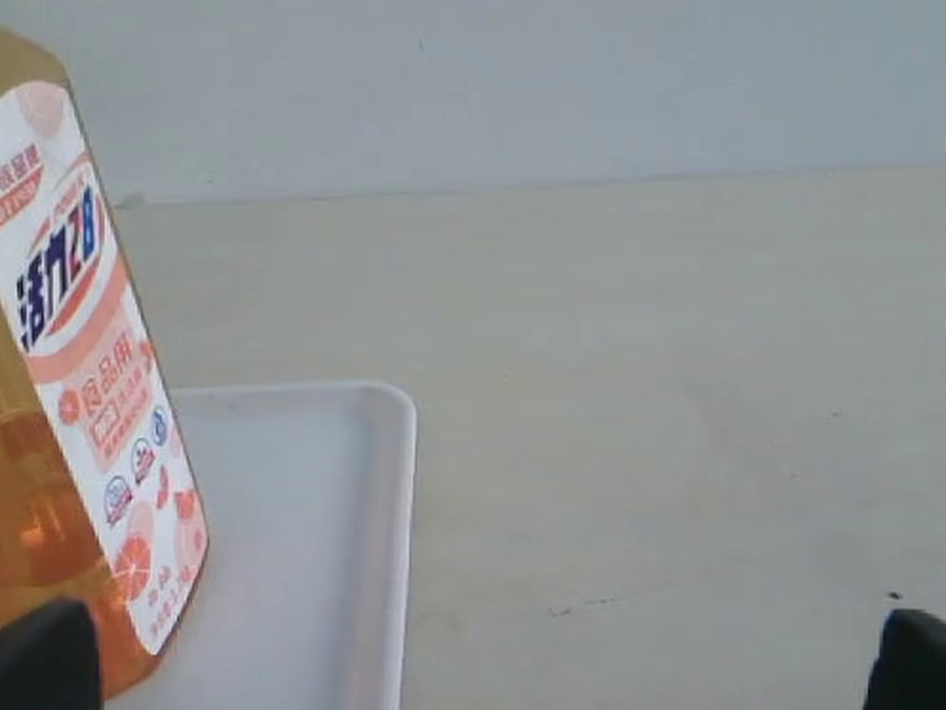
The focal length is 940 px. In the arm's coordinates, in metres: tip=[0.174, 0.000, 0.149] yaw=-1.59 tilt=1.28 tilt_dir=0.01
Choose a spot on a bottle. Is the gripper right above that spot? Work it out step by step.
Bottle: pixel (42, 480)
Where the gripper would land: below the image
Offset right in the image ~ -0.128 m
Offset up in the image ~ 0.121 m
Image right, in the arm's axes = (cos(yaw), sin(yaw)) = (cos(-1.59), sin(-1.59)) = (-0.019, -1.000)
Image up, in the arm's axes = (-sin(yaw), cos(yaw)) = (1.000, -0.019)
Move = offset right * image right + offset up * image up = -0.128 * (-0.019, -1.000) + 0.121 * (1.000, -0.019) = (0.123, 0.126) m
Target = tip + move = (0.174, 0.000) + (0.123, 0.126) = (0.297, 0.126) m
Length of the move = sqrt(0.123**2 + 0.126**2) = 0.176 m
Lined up (within 0.02 m)? 0.176 >= 0.02, so no
